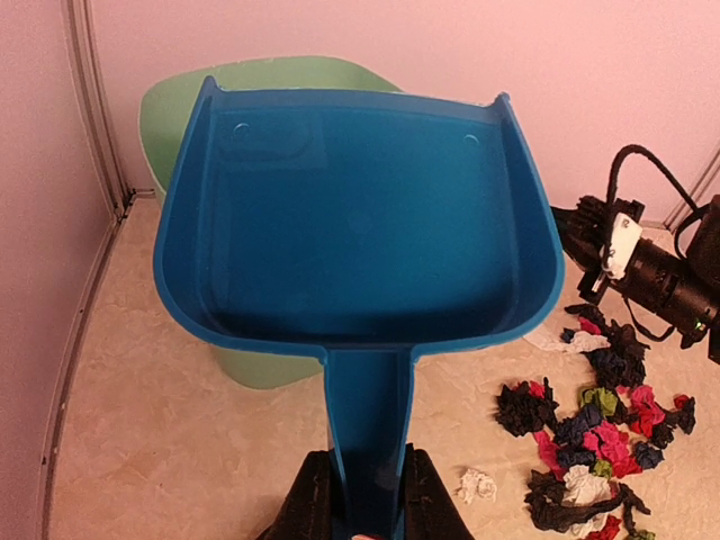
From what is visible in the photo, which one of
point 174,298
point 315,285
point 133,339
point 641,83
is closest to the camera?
point 174,298

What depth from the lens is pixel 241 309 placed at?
0.11m

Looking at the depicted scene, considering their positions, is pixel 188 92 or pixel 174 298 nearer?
pixel 174 298

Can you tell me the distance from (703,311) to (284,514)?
14.27 inches

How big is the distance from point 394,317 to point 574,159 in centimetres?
65.9

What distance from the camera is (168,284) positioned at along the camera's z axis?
0.10 metres

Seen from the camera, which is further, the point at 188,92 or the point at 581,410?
the point at 581,410

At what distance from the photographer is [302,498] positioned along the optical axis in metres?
0.07

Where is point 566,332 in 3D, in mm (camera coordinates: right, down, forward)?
(282, 85, 494)

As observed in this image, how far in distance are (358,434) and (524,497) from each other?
1.235 ft

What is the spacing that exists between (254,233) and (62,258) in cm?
45.5

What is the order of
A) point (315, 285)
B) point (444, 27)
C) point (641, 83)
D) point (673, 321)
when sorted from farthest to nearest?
point (641, 83)
point (444, 27)
point (673, 321)
point (315, 285)

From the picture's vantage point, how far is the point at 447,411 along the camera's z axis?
16.01 inches

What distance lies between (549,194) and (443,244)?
659 millimetres

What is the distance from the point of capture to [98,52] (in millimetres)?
391

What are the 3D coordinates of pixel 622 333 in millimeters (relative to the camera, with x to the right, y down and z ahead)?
(383, 92, 491)

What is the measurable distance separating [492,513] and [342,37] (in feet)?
1.86

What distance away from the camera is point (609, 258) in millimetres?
268

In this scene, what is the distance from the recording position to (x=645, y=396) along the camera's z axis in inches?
16.89

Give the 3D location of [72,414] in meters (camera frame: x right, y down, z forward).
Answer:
(-0.309, 0.154, 0.328)

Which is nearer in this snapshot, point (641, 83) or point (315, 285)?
point (315, 285)

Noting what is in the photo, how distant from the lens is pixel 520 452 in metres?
0.38

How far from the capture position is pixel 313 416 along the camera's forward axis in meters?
0.38
